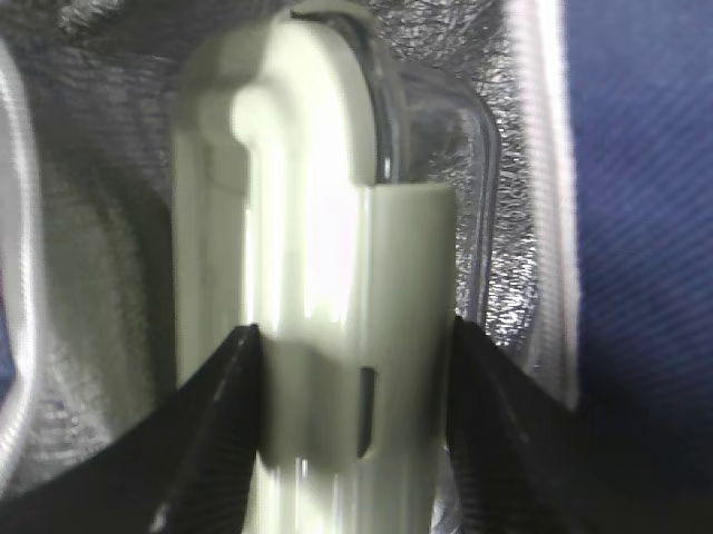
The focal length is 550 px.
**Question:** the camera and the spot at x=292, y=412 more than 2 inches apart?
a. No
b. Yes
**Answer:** b.

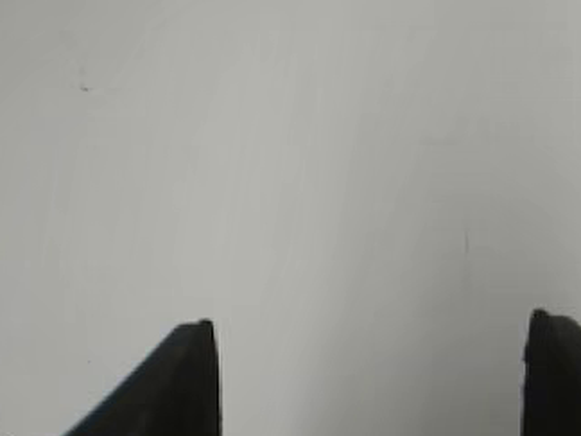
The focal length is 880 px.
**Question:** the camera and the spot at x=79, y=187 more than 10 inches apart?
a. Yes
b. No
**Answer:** a.

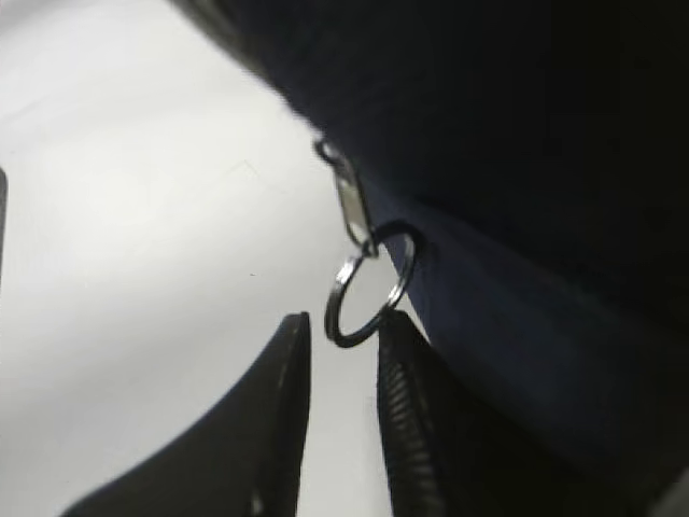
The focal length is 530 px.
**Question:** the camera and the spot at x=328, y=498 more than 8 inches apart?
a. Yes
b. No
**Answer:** b.

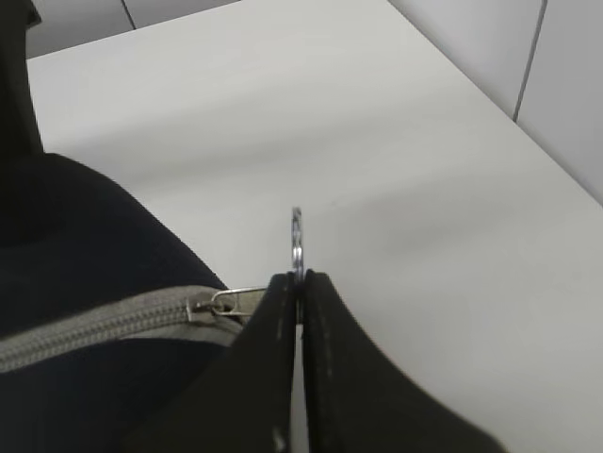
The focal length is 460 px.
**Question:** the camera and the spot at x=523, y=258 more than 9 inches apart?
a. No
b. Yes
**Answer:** b.

